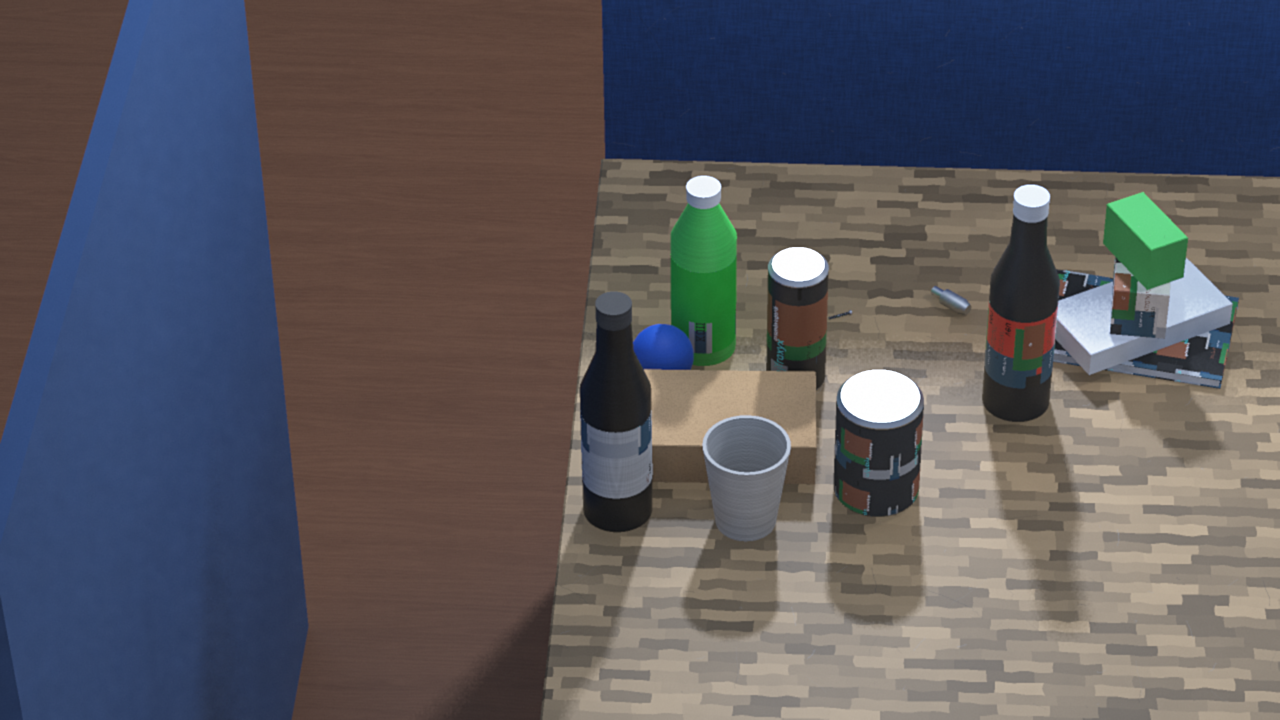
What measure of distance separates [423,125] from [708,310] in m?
1.490

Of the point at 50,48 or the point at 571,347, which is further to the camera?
the point at 50,48

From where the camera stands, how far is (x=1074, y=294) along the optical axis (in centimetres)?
321.8

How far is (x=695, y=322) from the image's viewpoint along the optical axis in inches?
123.28

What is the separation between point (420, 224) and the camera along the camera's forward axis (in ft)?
14.413

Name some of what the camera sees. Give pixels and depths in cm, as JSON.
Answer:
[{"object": "cup", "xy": [746, 474], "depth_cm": 292.6}, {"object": "box", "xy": [1145, 241], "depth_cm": 308.0}]

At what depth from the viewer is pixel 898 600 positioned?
9.633ft

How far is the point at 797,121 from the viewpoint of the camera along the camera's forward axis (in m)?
3.570

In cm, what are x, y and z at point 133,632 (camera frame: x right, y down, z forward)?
(-41.4, 22.3, 286.6)

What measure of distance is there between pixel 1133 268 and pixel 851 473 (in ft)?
1.108

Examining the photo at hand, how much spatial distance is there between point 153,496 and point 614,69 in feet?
2.703

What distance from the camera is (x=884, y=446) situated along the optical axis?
295.3 cm

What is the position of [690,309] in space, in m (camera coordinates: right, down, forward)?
(0.045, -0.045, 3.123)

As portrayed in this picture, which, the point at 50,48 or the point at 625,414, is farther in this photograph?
the point at 50,48

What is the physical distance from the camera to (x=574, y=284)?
4.301 meters

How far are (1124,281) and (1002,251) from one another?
0.196 m

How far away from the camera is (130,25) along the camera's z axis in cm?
284.3

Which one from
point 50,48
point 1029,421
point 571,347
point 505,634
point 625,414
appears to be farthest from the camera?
point 50,48
